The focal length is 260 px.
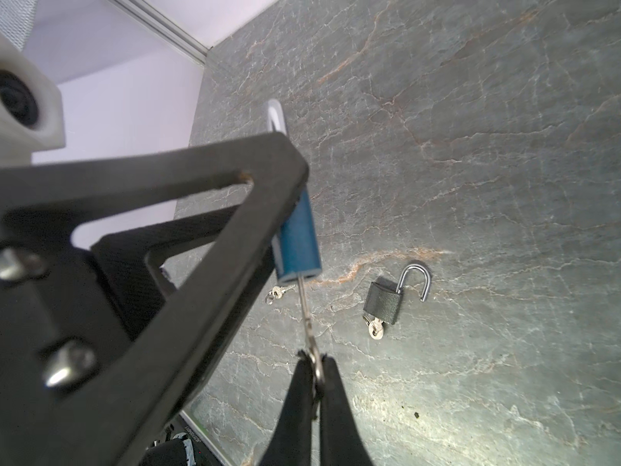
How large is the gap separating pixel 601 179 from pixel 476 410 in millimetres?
180

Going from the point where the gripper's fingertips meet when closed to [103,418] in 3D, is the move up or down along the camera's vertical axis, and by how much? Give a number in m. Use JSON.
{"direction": "up", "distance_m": 0.018}

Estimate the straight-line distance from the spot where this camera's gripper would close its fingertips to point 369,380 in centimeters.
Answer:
19.6

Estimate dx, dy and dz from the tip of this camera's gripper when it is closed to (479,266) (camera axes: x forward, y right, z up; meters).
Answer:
(0.119, 0.140, 0.022)

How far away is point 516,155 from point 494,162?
0.60 inches

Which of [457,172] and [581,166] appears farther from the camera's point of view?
[457,172]

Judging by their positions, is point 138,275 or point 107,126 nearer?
point 138,275

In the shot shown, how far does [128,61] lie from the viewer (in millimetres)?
583

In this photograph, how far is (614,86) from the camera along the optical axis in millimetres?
178

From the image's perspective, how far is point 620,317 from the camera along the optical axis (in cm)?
16.3

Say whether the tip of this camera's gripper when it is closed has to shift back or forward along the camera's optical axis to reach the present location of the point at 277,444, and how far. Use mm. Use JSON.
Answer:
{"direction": "back", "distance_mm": 36}

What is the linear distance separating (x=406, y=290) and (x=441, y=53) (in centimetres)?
22.9

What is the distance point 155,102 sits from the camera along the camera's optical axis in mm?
626

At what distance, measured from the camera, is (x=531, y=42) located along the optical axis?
0.213 metres

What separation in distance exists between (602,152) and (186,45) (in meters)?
0.804

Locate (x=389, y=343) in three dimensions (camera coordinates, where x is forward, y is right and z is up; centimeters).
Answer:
(25.4, 7.6, -9.9)

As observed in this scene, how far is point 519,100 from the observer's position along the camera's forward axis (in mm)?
214

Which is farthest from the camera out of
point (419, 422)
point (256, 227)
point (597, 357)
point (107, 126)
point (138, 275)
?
point (107, 126)

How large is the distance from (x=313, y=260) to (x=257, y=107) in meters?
0.459

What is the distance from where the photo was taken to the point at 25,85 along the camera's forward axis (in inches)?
3.87

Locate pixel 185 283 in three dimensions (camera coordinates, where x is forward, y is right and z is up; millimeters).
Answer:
(57, -27, -10)

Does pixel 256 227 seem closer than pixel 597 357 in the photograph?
Yes

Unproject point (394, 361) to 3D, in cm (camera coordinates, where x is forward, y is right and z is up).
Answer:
(24.9, 7.9, -11.3)

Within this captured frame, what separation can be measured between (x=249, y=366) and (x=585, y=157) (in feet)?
1.343

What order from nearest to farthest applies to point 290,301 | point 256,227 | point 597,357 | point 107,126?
point 256,227
point 597,357
point 290,301
point 107,126

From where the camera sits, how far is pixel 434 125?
0.840ft

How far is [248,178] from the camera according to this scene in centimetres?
7.0
